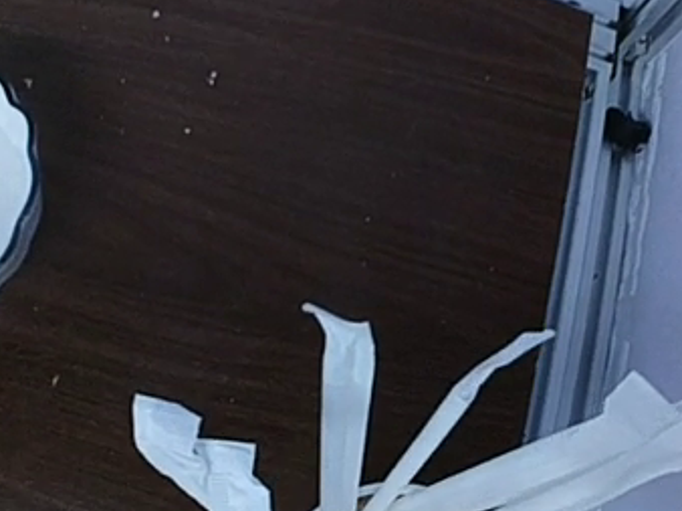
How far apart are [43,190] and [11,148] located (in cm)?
3.0

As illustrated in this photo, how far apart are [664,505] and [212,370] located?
242 millimetres

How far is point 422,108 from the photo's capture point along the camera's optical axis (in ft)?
1.29

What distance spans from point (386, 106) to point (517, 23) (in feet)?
0.36

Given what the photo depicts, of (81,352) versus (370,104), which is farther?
(370,104)

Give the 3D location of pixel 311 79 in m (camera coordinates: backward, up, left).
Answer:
(-0.392, 0.102, 0.019)

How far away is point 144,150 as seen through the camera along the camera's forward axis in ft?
1.22

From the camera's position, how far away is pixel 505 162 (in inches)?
15.39

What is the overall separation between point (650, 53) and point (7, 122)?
1.387 ft

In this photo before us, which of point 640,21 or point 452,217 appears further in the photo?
point 640,21

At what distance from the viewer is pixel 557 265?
0.38 meters

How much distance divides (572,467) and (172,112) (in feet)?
0.99

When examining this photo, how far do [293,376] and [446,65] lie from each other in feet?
0.67

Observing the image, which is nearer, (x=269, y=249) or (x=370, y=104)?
(x=269, y=249)

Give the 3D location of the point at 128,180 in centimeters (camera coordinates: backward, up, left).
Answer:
(-36.6, 4.1, 11.8)

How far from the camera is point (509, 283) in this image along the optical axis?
37.3 cm

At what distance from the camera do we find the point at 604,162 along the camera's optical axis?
1.364 feet

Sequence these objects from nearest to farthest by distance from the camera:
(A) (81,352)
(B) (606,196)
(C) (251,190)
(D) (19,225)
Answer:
(D) (19,225) < (A) (81,352) < (C) (251,190) < (B) (606,196)

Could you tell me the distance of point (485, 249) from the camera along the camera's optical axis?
376 millimetres

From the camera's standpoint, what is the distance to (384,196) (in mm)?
378

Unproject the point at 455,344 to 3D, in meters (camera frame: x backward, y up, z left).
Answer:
(-0.362, -0.048, -0.061)

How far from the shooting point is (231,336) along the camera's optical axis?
0.35 metres

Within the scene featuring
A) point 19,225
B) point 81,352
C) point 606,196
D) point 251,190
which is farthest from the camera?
point 606,196
